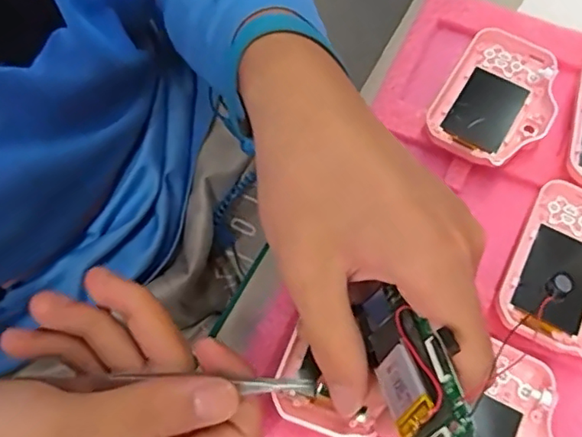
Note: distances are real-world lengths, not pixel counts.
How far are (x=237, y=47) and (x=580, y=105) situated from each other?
19.2cm

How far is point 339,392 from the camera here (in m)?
0.233

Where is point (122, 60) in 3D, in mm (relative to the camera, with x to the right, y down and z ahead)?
(-100, -96, 362)

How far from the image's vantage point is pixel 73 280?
0.412 m

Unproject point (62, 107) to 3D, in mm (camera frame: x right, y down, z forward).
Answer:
(-124, -62, 339)

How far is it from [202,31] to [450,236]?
195 mm

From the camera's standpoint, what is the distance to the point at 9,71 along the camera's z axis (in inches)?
11.31

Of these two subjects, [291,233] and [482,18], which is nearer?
[291,233]

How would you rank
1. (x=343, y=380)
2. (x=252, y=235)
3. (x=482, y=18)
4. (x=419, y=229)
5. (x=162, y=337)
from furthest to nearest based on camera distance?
1. (x=252, y=235)
2. (x=482, y=18)
3. (x=162, y=337)
4. (x=343, y=380)
5. (x=419, y=229)

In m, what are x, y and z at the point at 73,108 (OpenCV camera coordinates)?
(-0.122, -0.064, 0.348)

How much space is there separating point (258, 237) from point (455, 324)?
0.969ft

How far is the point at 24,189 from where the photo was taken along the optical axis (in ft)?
1.125

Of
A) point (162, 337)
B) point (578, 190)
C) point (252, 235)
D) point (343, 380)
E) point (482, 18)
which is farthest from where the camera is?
point (252, 235)

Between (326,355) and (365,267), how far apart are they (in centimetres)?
4.1

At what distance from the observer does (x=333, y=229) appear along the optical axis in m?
0.212

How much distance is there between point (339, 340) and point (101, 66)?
22.1 cm

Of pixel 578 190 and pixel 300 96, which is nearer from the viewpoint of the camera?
pixel 300 96

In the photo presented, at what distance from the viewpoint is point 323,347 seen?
22.8 cm

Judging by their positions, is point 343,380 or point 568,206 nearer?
point 343,380

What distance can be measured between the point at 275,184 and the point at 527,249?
137 mm

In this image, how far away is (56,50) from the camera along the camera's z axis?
307 millimetres

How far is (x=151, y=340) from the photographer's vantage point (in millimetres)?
251

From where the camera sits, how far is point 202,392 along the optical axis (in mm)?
226
